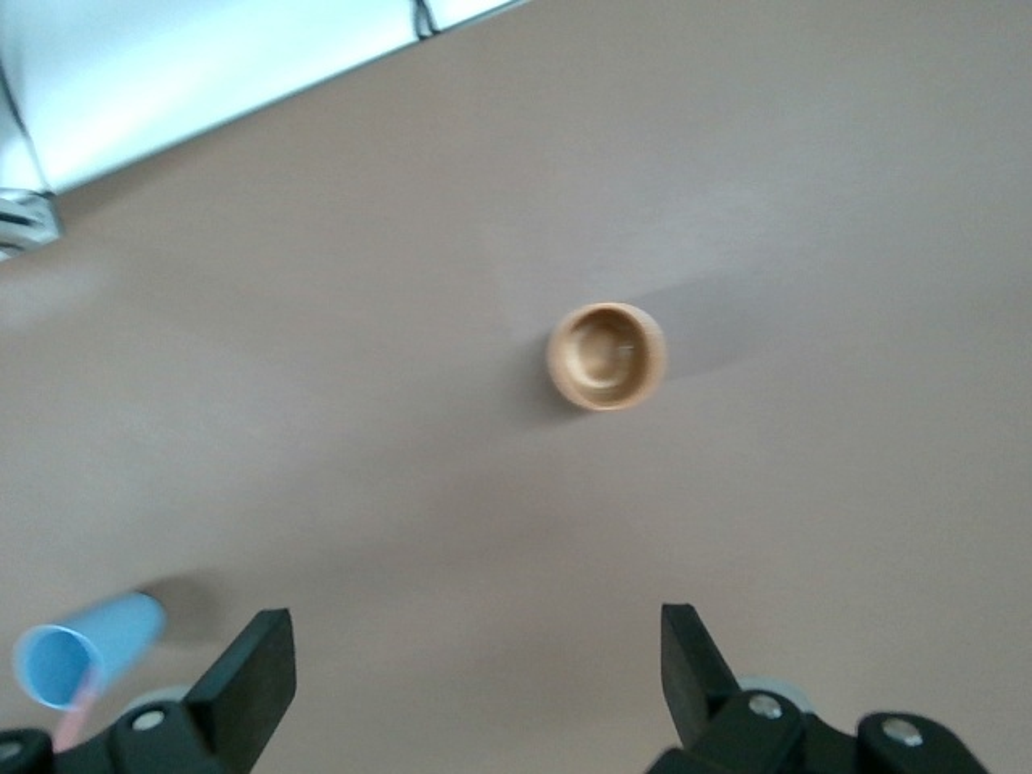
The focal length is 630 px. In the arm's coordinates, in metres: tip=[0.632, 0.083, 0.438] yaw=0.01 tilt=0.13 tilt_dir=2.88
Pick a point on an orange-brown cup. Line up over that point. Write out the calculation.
Orange-brown cup: at (607, 350)
Spot straight below the gripper: (561, 414)
Error right in the image ≈ 0.043 m
Error up in the image ≈ 0.061 m
Image right, in the arm's axes = (cos(yaw), sin(yaw)) = (cos(0.01), sin(0.01)) = (1.000, 0.010)
Image up, in the arm's axes = (-sin(yaw), cos(yaw)) = (-0.010, 1.000)
Move = error right × image right + error up × image up = 0.043 × (1.000, 0.010) + 0.061 × (-0.010, 1.000) = (0.042, 0.061) m
Target = tip + move = (0.632, 0.083) + (0.042, 0.061) = (0.674, 0.144) m
Distance to move = √(0.042² + 0.061²) = 0.074 m
Already lined up (within 0.02 m)? 0.074 ≥ 0.02, so no
